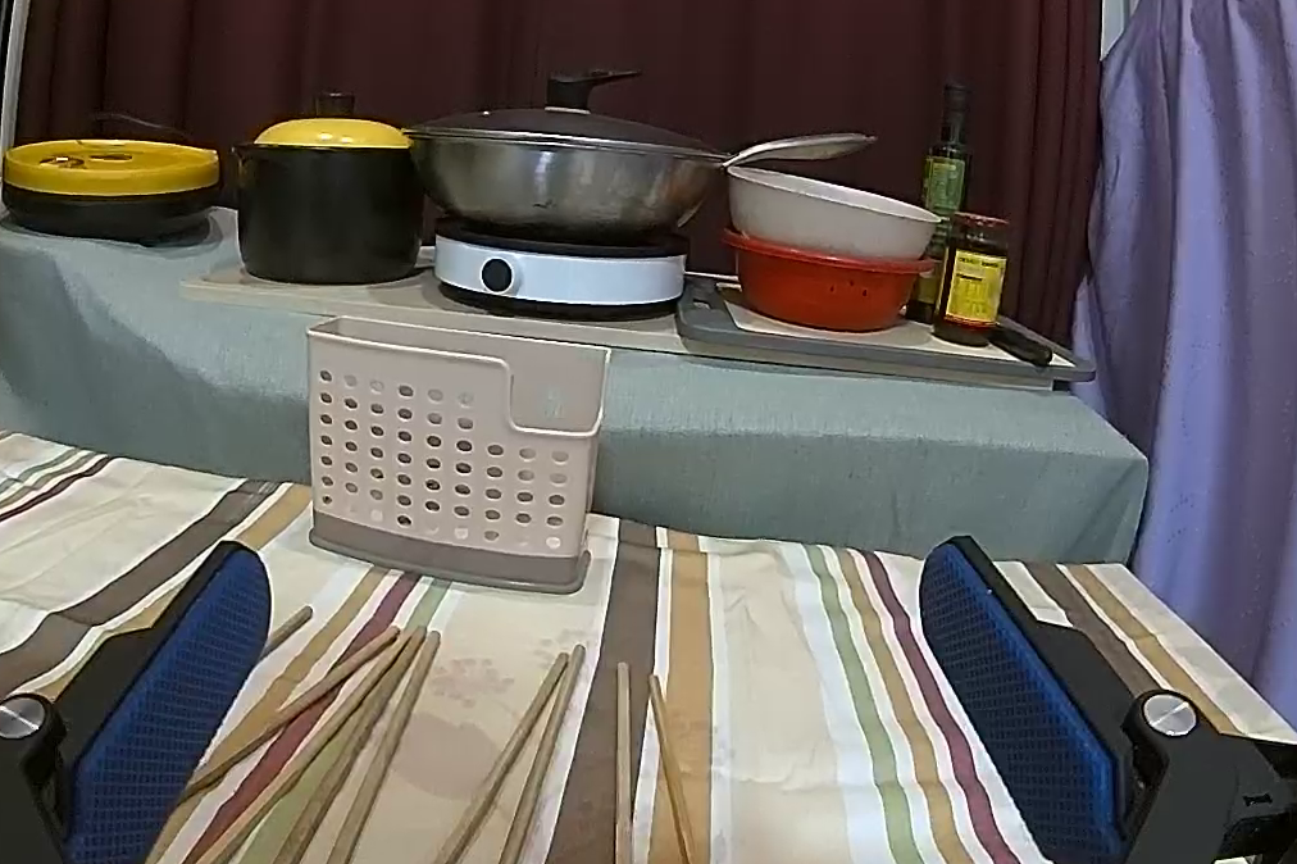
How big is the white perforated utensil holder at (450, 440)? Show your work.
Real size ≈ 15.9 cm
Opposite edges: (433, 574), (460, 329)
Size in the image = √((460 - 433)² + (574 - 329)²) = 246 px
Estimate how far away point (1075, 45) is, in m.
0.852
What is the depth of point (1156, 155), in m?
0.743
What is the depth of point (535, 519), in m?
0.467
